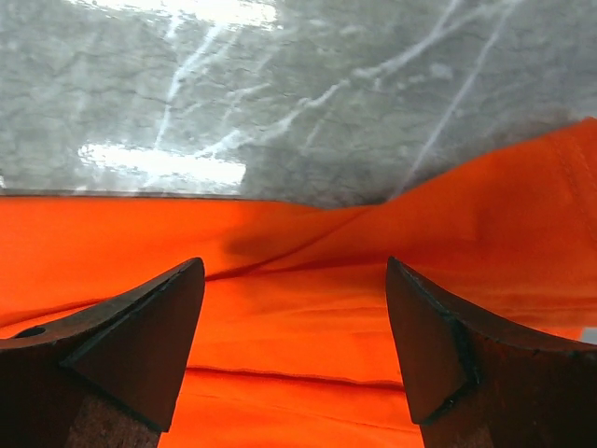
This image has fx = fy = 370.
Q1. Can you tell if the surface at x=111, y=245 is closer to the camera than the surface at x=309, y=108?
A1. no

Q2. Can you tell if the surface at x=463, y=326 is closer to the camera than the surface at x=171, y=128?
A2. yes

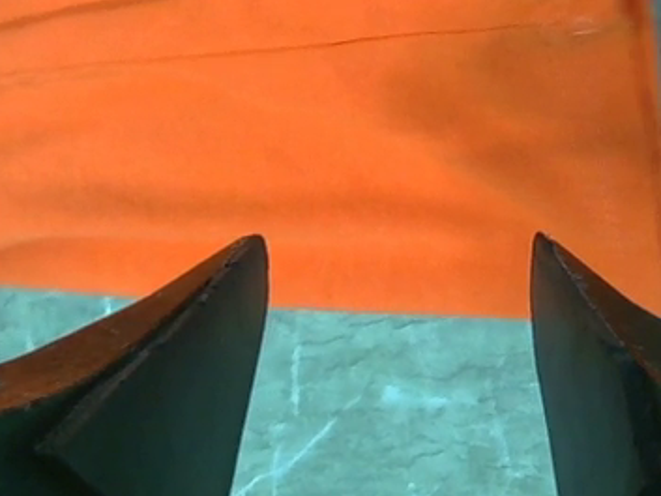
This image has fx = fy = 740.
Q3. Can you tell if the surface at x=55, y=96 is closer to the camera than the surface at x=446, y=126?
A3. no

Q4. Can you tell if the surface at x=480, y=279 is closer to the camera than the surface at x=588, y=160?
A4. no

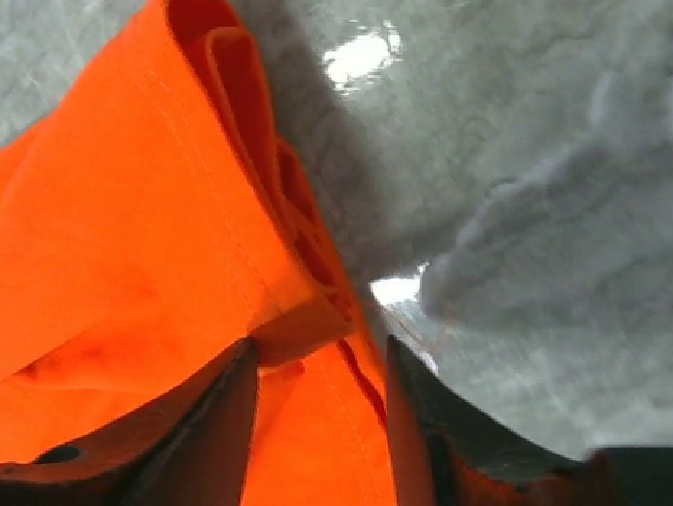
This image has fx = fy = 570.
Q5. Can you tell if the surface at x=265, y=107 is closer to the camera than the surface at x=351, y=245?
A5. yes

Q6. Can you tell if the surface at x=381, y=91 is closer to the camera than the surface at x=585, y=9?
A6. no

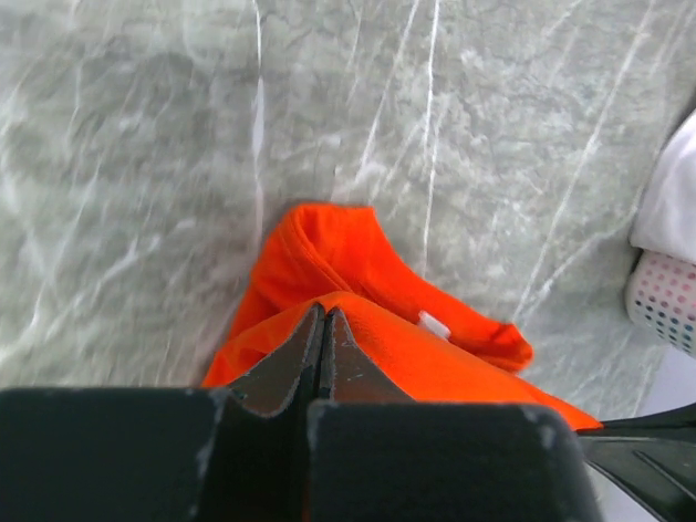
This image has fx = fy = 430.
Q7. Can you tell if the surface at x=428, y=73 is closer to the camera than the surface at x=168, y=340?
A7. no

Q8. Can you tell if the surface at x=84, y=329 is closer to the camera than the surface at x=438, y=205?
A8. yes

